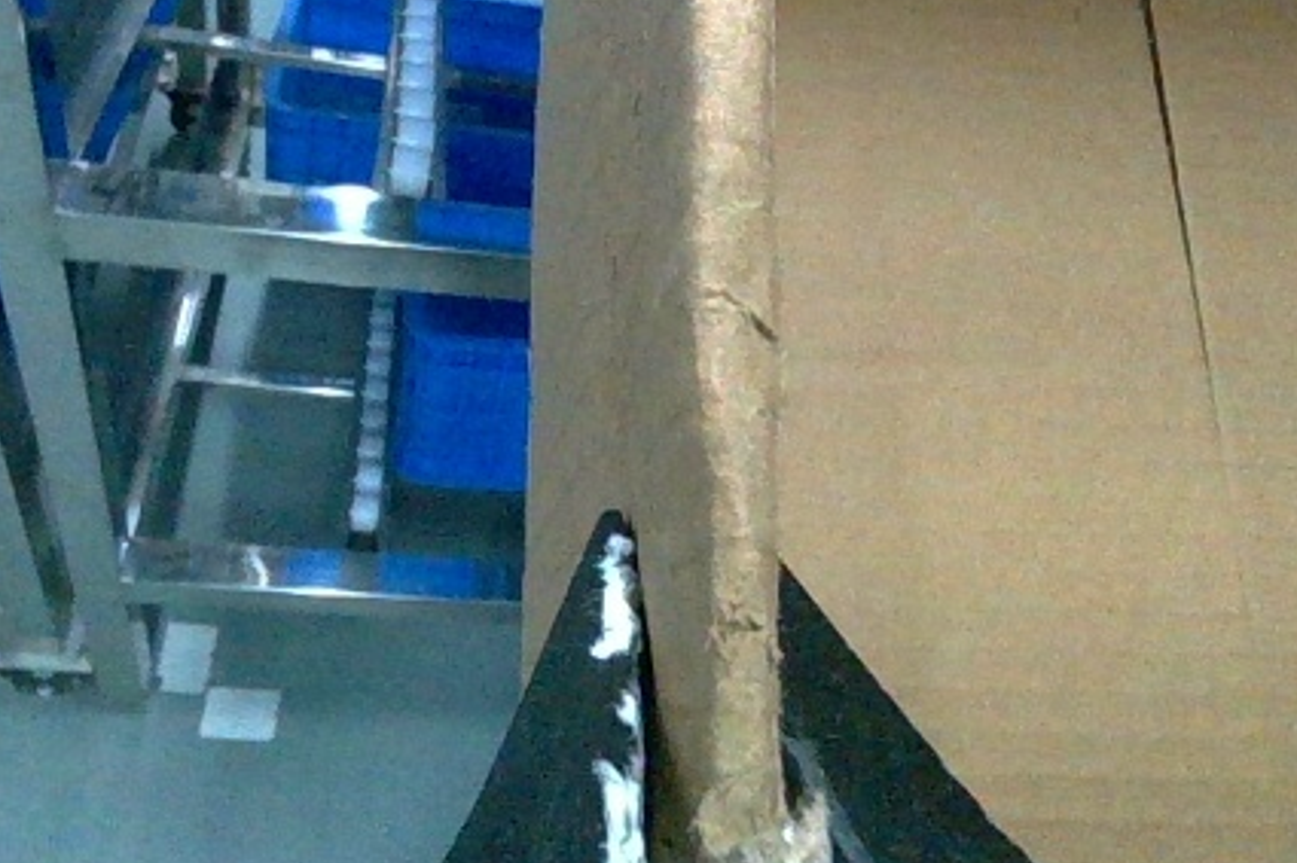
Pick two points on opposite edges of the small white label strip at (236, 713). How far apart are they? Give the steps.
Physical span ≈ 6.6 cm
Endpoints: (204, 711), (277, 717)
Apparent span = √((277 − 204)² + (717 − 711)²) = 73 px
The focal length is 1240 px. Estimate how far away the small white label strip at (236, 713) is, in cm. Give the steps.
Distance from the camera = focal length × physical span / apparent span = 1240 × 6.6 / 73 = 112.1 cm
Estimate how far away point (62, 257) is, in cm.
64.9
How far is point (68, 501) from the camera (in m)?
0.820
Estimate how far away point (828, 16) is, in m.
0.299
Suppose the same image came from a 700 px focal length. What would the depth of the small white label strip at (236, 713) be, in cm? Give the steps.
Distance from the camera = focal length × physical span / apparent span = 700 × 6.6 / 73 = 63.3 cm
